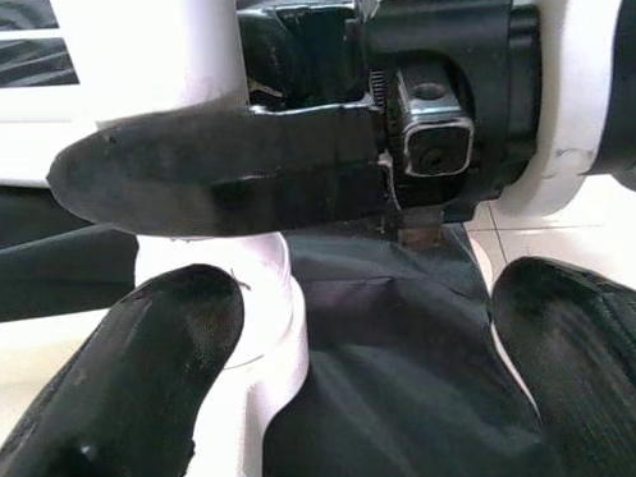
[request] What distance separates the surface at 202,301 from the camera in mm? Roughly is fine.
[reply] About 87mm.
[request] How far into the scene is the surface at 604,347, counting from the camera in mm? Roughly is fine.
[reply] About 67mm.
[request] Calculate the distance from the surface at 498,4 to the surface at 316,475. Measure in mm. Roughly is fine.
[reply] About 192mm.
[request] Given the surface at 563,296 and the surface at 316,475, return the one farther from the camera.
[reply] The surface at 316,475.
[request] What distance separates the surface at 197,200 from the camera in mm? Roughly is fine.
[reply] About 99mm.
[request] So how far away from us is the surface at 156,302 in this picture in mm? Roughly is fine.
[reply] About 80mm.
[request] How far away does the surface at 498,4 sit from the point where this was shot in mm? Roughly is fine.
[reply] About 91mm.
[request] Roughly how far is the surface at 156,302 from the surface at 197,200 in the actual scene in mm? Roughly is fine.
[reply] About 26mm.
